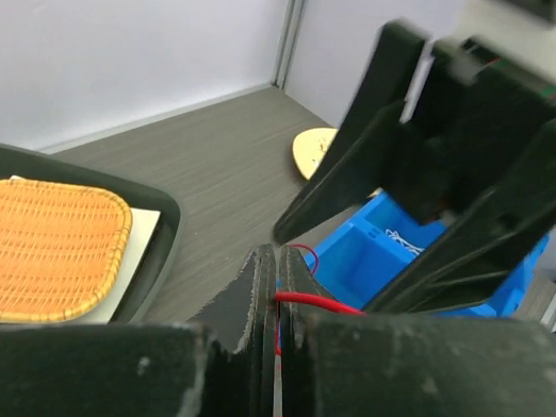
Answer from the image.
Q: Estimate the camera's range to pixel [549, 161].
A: About 14.7 cm.
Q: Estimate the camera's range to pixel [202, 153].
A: About 74.8 cm.
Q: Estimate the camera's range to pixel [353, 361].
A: About 3.2 cm.
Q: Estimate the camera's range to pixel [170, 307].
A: About 52.3 cm.
